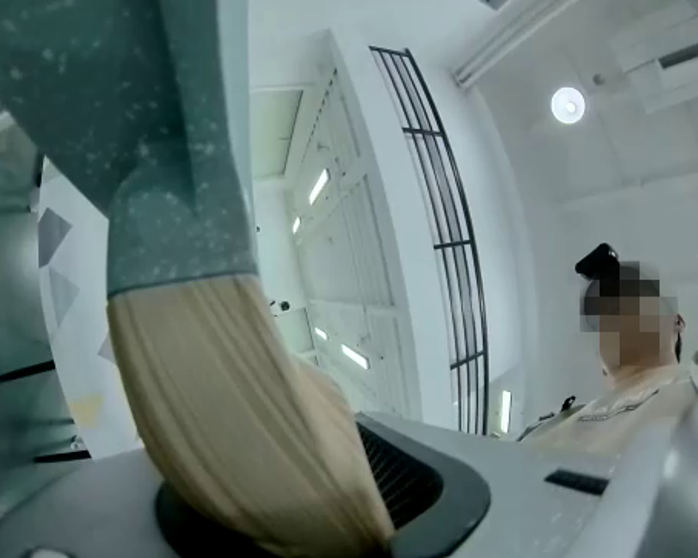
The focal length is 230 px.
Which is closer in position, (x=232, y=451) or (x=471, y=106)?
(x=232, y=451)

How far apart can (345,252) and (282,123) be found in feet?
9.833

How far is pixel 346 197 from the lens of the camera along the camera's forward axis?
377.0cm

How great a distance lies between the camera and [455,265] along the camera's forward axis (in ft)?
9.423

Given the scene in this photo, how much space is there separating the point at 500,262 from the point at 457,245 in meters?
1.182

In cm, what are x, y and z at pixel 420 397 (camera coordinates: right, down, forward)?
(83.5, 132.4, 239.9)

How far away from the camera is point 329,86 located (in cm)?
339.0

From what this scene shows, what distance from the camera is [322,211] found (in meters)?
4.838

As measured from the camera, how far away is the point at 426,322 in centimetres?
244.3

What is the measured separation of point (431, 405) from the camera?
2.426 metres

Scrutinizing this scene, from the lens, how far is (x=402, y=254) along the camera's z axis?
238.3 centimetres

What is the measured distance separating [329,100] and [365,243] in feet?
8.521

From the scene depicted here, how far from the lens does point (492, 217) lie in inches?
134.91

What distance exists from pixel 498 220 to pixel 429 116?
191.6 centimetres

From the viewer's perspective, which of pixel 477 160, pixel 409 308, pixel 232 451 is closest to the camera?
pixel 232 451

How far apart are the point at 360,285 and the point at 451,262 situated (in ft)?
5.216

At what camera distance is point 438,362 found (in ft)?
8.152

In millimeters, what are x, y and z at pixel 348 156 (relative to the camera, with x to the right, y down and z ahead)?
(13, -1921, 3455)

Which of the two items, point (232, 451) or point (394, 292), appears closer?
point (232, 451)

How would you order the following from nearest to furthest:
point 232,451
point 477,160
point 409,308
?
point 232,451, point 409,308, point 477,160

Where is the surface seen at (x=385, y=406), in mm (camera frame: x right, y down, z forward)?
(681, 2255, 3763)

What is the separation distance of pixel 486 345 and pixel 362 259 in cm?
225.3

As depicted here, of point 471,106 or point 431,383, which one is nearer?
point 431,383
